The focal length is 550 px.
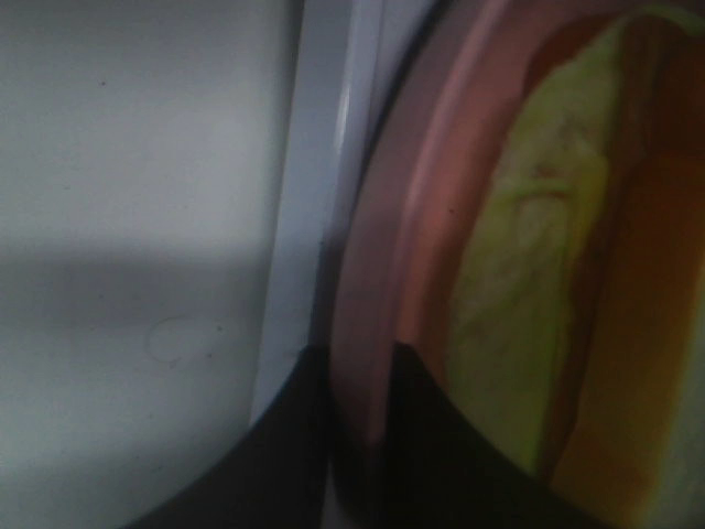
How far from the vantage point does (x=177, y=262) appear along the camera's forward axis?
0.154 meters

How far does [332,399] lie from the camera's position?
100mm

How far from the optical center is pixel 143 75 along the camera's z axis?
144 mm

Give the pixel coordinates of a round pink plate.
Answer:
(380,219)

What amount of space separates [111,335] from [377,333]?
0.089m

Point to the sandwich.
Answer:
[541,277]

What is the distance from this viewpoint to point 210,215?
0.515 feet

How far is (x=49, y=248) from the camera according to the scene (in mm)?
138

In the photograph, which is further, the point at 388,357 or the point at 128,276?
the point at 128,276

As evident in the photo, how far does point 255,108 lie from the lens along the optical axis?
16.0cm

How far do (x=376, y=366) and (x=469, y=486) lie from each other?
28mm

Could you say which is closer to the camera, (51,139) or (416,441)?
(416,441)

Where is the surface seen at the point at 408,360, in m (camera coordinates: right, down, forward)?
(0.011, 0.023, 0.107)

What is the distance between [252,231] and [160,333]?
38 mm

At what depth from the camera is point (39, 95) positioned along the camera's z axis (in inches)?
5.22

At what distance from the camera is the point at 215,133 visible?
0.508 feet

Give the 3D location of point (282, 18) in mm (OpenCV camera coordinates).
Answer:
(-20, -65, 160)

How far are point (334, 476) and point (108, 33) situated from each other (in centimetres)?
11.7
